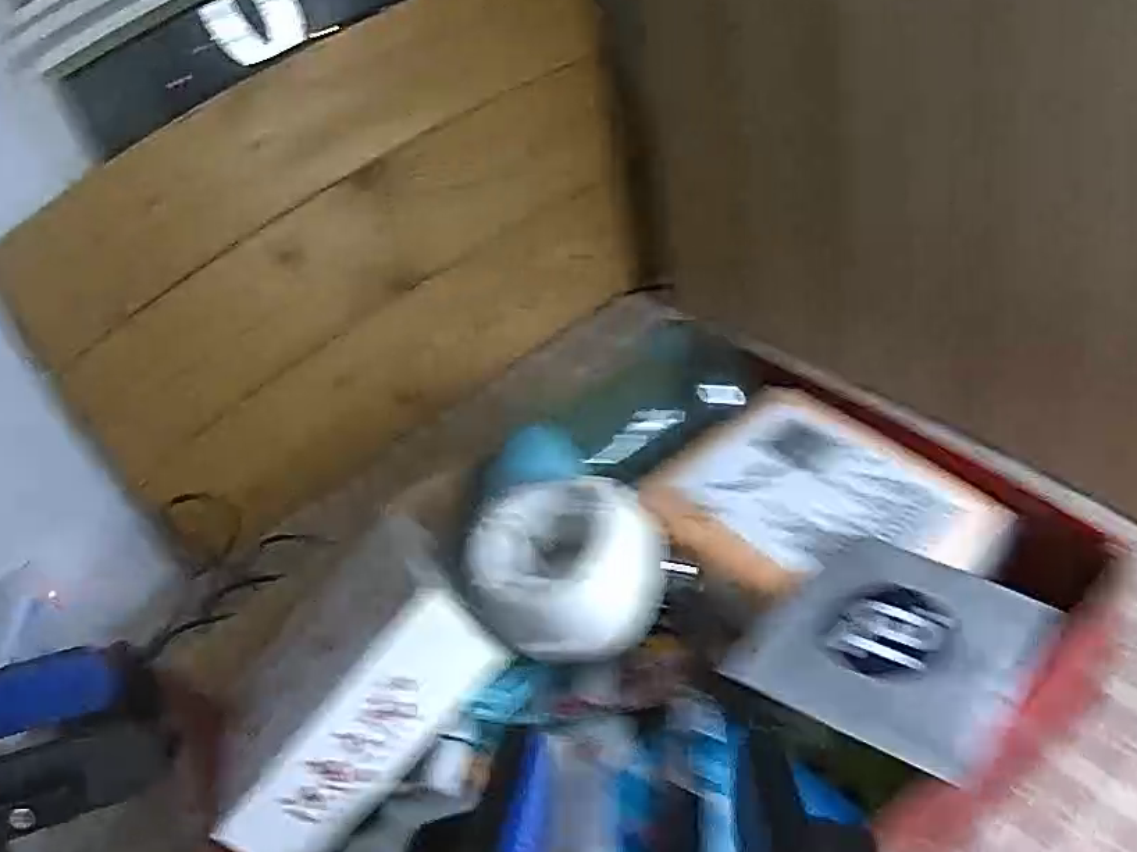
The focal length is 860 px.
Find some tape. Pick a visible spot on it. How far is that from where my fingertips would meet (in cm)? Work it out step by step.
Where the fingertips would meet: pixel (647, 761), depth ≈ 12.9 cm
Tape: pixel (570, 569), depth ≈ 26.8 cm
Forward = object depth - fingertip depth = 26.8 - 12.9 = 13.9 cm
Right of the fingertips ≈ -2.3 cm
Down from the fingertips ≈ -2.3 cm
Straight-line distance = sqrt(forward^2 + right^2 + down^2) = sqrt(13.9^2 + (-2.3)^2 + (-2.3)^2) = 14.3 cm
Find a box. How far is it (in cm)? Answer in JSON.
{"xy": [1070, 659], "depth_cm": 24.4}
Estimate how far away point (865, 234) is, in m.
0.43
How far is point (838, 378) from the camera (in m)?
0.50
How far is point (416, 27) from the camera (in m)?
0.48
